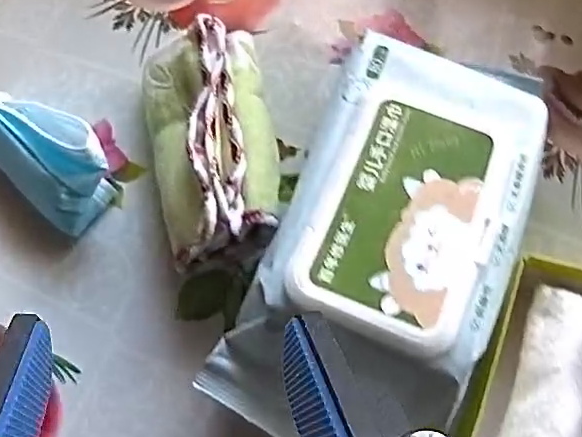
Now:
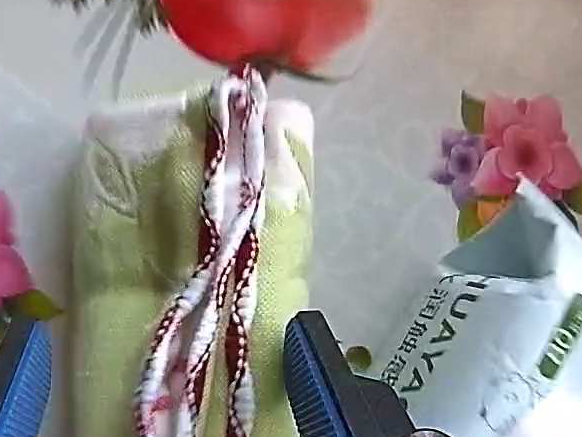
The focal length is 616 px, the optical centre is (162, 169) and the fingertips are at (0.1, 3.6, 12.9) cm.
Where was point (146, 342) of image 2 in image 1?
[186, 133]
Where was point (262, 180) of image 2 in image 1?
[225, 50]
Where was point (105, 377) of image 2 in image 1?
[171, 163]
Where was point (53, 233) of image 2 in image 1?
[137, 131]
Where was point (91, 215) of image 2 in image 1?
[152, 96]
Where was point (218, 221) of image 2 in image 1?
[208, 66]
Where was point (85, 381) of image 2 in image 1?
[162, 170]
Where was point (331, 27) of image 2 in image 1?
[261, 8]
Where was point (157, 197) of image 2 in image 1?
[181, 74]
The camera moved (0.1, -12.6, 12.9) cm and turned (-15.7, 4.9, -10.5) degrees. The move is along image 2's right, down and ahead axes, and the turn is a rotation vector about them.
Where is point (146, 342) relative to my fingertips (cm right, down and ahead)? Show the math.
In image 1: (186, 133)
Lens distortion: small
Without the rotation = (186, 133) rotated by (15.7, -4.9, 10.5) degrees = (156, -42)
Shift in y = -42 - 342 = -384 px
Pixels from centre = -42 - 169 = -211 px
Depth = (focal length · move down - pixels from centre · move ahead) / shift = (616 · (-12.6) - (-211) · 12.9) / (-384) = (-7761.6 - (-2721.9)) / (-384) = -5039.7 / (-384) = 13.1 cm
Right of the camera = (x - centre x) · depth / focal length = (146 - 162) · 13.1 / 616 = -0.3 cm
Down from the camera = (y - centre y) · depth / focal length = (342 - 169) · 13.1 / 616 = 3.7 cm
Offset = (right, down, depth) - fingertips = (-0.3, 3.7, 13.1) - (0.1, 3.6, 12.9) = (-0.4, 0.1, 0.2) cm
Between the fingers? yes
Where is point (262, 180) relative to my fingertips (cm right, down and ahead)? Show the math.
In image 1: (225, 50)
Lens distortion: small
Without the rotation = (225, 50) rotated by (15.7, -4.9, 10.5) degrees = (214, -127)
Shift in y = -127 - 180 = -307 px
Pixels from centre = -127 - 169 = -296 px
Depth = (focal length · move down - pixels from centre · move ahead) / shift = (616 · (-12.6) - (-296) · 12.9) / (-307) = (-7761.6 - (-3818.4)) / (-307) = -3943.2 / (-307) = 12.8 cm
Right of the camera = (x - centre x) · depth / focal length = (262 - 162) · 12.8 / 616 = 2.1 cm
Down from the camera = (y - centre y) · depth / focal length = (180 - 169) · 12.8 / 616 = 0.2 cm
Offset = (right, down, depth) - fingertips = (2.1, 0.2, 12.8) - (0.1, 3.6, 12.9) = (2.0, -3.4, -0.1) cm
Between the fingers? no
